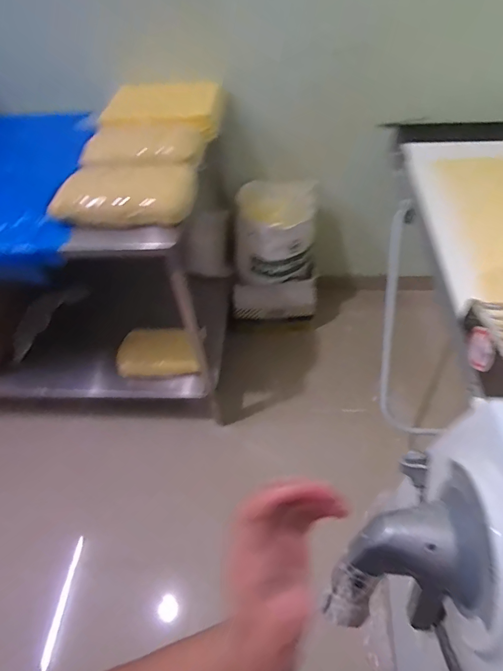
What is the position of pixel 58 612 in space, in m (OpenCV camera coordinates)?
(-0.958, 1.371, 1.938)

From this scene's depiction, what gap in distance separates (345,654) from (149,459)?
1.108 meters

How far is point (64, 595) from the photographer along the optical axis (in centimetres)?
186.1

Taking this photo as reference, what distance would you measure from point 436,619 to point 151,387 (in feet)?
4.456

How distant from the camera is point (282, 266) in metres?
1.635

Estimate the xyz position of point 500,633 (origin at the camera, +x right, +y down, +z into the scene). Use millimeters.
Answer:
(192, 229, 301)

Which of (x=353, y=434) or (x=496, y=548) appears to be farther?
(x=353, y=434)

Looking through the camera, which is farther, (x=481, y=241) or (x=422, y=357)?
(x=422, y=357)

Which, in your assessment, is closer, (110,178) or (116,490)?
(110,178)

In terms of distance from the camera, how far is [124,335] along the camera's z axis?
5.210 ft

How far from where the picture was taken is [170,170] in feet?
3.754

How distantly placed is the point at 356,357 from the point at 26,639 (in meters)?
2.060

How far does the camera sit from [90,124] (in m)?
1.444

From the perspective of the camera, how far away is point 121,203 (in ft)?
3.179

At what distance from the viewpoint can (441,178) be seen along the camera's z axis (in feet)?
3.426

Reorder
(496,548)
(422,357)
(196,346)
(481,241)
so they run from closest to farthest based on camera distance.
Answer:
(496,548), (481,241), (196,346), (422,357)

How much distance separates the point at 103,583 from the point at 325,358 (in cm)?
153.0

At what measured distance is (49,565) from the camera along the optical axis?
1.918 m

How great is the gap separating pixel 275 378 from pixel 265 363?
85 millimetres

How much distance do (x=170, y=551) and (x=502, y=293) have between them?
6.196 feet

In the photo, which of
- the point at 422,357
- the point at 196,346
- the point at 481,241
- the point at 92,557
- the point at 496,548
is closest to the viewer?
the point at 496,548

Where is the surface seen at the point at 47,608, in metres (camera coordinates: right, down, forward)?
(-0.982, 1.317, 1.884)

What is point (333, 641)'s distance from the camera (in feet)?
3.702
